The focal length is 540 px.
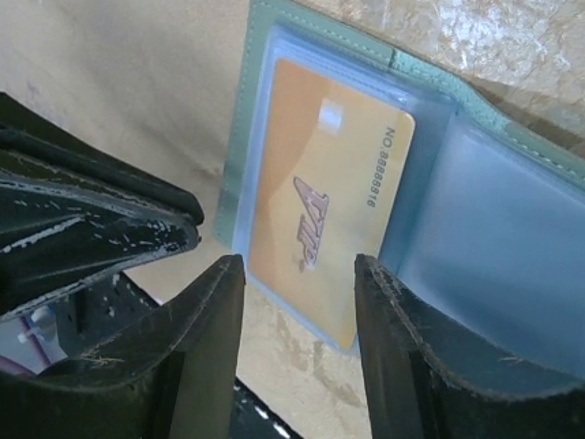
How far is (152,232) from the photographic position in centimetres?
17.8

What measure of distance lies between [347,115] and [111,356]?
9.8 centimetres

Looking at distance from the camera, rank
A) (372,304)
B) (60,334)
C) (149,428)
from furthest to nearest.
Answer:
(60,334), (372,304), (149,428)

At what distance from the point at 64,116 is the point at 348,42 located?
0.729ft

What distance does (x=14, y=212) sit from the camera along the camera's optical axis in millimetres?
169

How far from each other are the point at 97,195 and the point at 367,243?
0.277 feet

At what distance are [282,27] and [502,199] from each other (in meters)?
0.091

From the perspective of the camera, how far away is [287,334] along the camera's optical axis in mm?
229

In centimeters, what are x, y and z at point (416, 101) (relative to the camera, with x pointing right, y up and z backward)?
(3.2, 3.1, -13.8)

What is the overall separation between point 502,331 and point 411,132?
5.6cm

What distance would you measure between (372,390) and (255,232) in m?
0.095

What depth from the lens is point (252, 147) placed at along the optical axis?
190mm

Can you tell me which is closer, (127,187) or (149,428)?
(149,428)

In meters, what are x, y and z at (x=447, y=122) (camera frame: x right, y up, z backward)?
(0.039, 0.025, -0.134)

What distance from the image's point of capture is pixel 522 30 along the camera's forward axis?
12.4 centimetres

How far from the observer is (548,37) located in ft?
0.397

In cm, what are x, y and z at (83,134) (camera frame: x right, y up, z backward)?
(-12.0, 4.9, -30.7)

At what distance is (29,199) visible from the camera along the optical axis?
166 millimetres

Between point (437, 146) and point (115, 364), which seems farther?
point (437, 146)

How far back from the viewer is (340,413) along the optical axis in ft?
0.723

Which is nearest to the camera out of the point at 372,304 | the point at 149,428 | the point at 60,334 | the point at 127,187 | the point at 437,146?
the point at 149,428

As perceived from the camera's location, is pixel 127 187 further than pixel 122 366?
Yes

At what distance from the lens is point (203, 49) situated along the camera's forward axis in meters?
0.209
